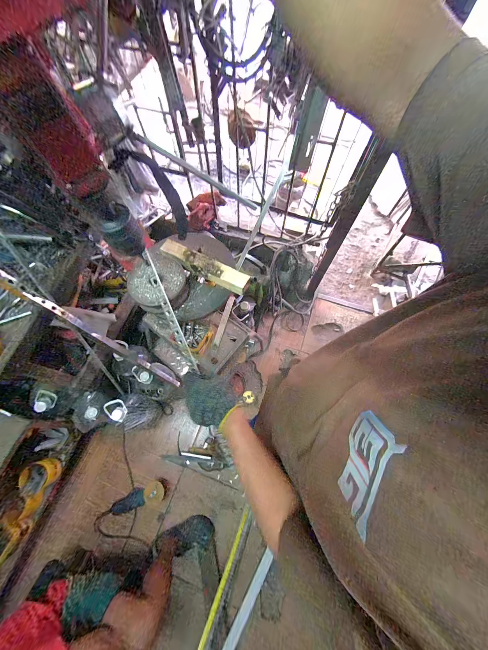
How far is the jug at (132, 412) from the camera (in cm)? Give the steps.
Opposite edges: (105, 416), (160, 405)
Actual size ≈ 27.3 cm
Size in the image = √((160 − 105)² + (416 − 405)²) = 56 px
Focal length ≈ 230 px
Depth = focal length × actual size ÷ size in the image = 230 × 27.3 ÷ 56 = 112.1 cm
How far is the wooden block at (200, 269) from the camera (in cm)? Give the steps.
Opposite edges: (160, 246), (245, 287)
Actual size ≈ 22.4 cm
Size in the image = √((245 − 160)² + (287 − 246)²) = 94 px
Depth = focal length × actual size ÷ size in the image = 230 × 22.4 ÷ 94 = 54.8 cm
